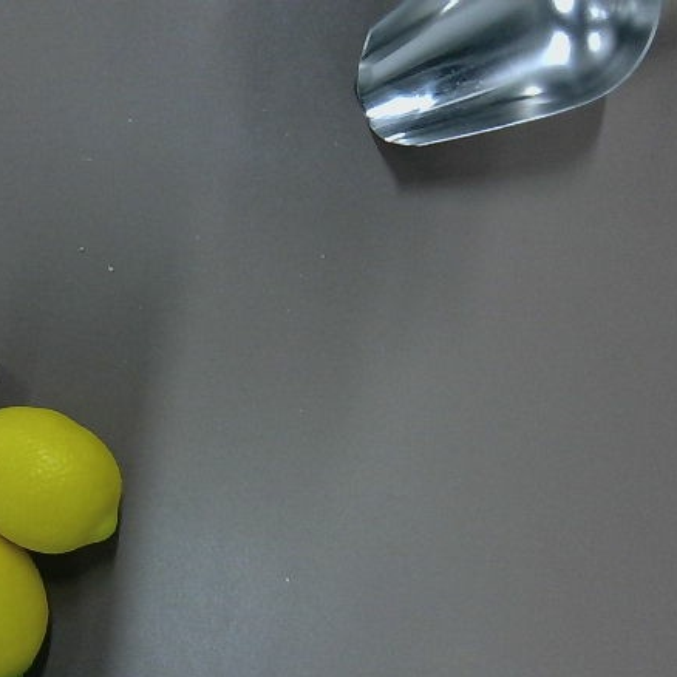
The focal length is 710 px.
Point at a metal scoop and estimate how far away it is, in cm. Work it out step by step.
Position in the image: (449, 68)
Opposite edges: (359, 72), (632, 72)
Span in the image = 632 - 359 = 273 px
Actual span ≈ 13.7 cm
Depth = focal length × actual span / span in the image = 710 × 13.7 / 273 = 35.6 cm
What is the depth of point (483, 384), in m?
0.403
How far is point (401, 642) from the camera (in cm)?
40.3
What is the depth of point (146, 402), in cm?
40.3
